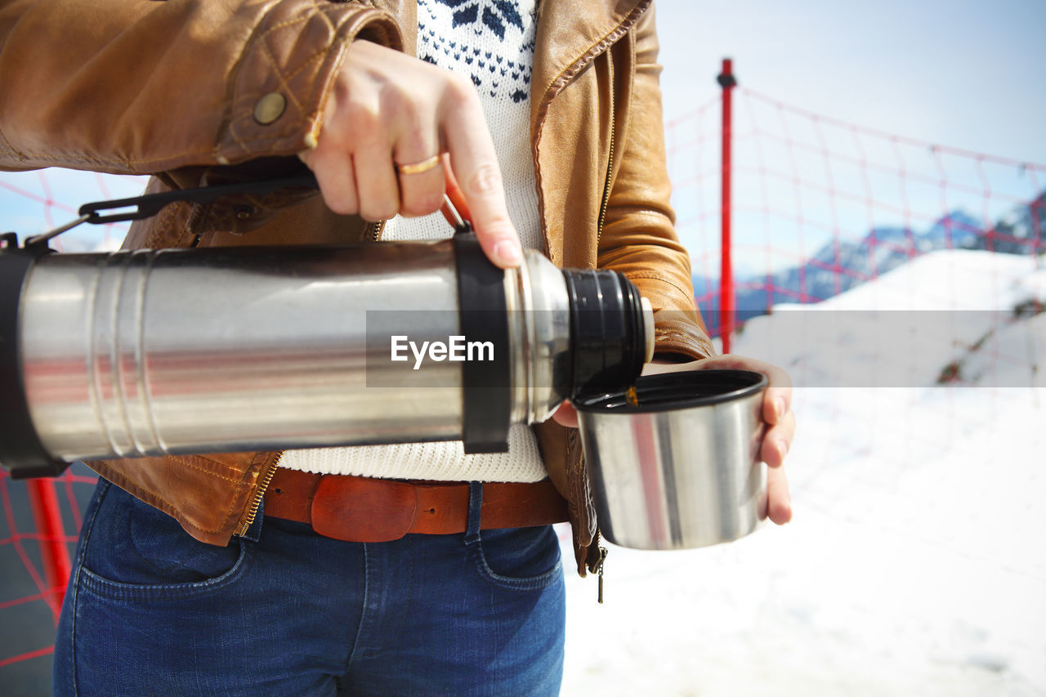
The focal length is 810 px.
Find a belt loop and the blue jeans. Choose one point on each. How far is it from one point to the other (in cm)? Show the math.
Belt loop: pixel (474, 511), depth ≈ 61.2 cm
Blue jeans: pixel (306, 611), depth ≈ 58.1 cm
Difference in the image plane ≈ 13.5 cm
Depth difference = 61.2 − 58.1 = 3.1 cm
Distance = √(difference in the image plane² + depth difference²) = √(13.5² + 3.1²) = 13.9 cm
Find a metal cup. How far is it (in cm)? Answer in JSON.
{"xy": [677, 458], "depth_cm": 44.5}
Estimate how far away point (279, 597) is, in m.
0.576
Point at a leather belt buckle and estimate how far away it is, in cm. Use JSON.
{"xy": [363, 509], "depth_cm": 57.4}
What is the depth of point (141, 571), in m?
0.560
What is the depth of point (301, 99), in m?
0.366
